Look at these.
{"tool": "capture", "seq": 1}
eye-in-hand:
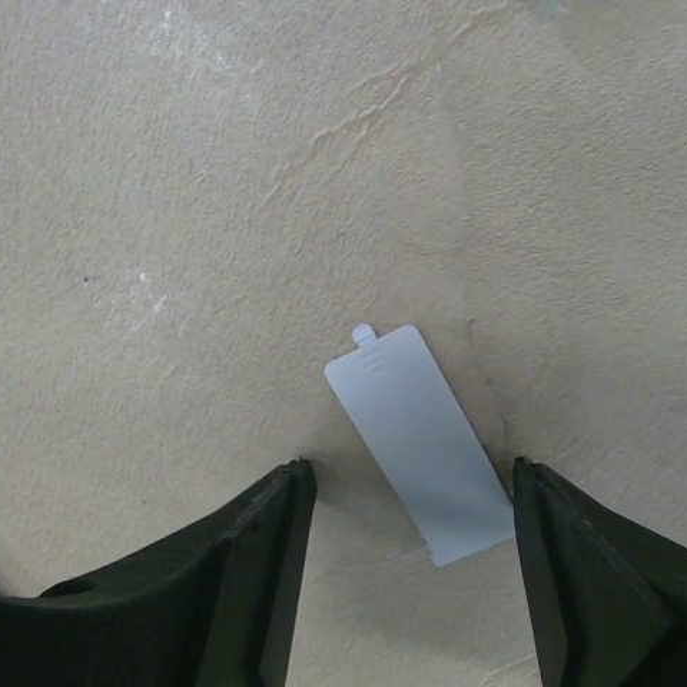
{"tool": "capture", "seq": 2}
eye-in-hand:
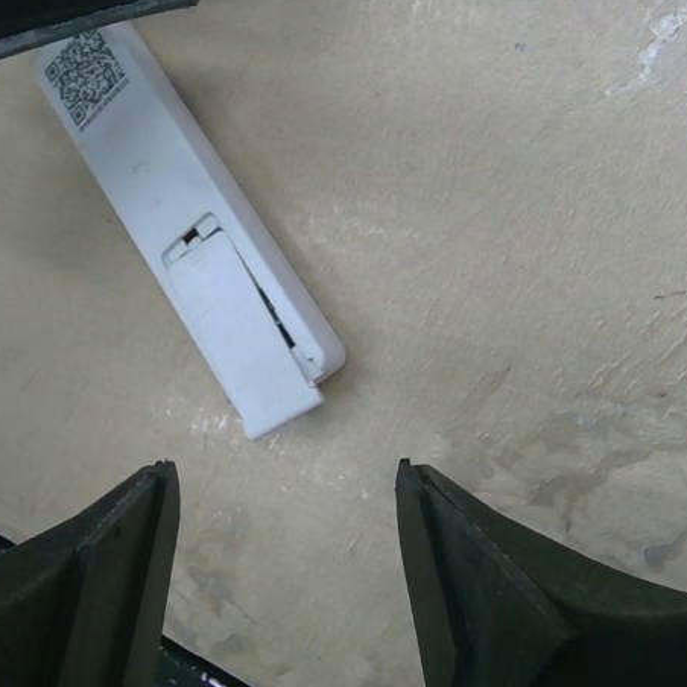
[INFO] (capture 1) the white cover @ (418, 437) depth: 150 mm
